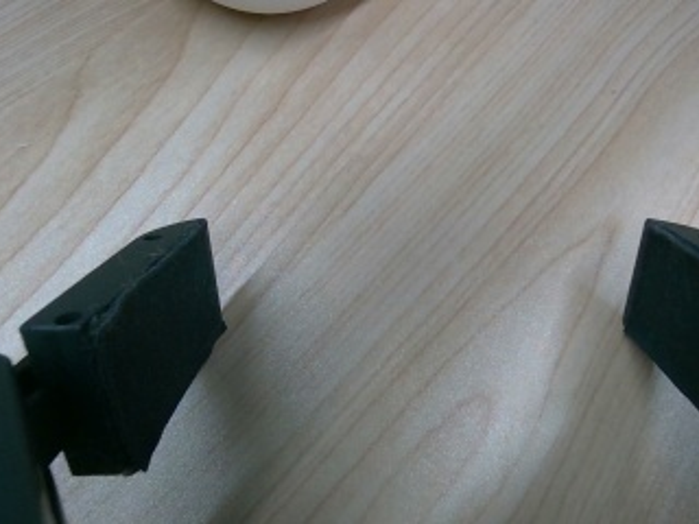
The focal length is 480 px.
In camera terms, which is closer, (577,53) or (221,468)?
(221,468)

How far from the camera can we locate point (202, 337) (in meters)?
0.081

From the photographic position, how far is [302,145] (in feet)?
0.382

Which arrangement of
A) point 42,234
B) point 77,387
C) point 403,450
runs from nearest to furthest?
point 77,387
point 403,450
point 42,234

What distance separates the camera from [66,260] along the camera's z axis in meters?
0.109

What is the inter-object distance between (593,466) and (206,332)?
0.244ft

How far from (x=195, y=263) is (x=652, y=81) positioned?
12.1cm

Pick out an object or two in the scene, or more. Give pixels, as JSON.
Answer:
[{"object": "bin", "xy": [263, 5]}]

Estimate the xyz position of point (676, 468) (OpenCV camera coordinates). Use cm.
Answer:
(6.1, 3.9, 8.3)

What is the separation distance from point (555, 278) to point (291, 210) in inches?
2.38

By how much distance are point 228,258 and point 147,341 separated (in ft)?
0.144

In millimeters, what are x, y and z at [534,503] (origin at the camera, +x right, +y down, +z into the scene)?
(34, 44, 83)

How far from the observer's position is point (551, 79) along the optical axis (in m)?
0.119

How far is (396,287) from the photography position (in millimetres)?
101

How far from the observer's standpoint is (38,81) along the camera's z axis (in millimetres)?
130

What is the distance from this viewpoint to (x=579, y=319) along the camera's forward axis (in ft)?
0.311

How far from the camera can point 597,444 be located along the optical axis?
85 mm

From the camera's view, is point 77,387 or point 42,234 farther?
point 42,234
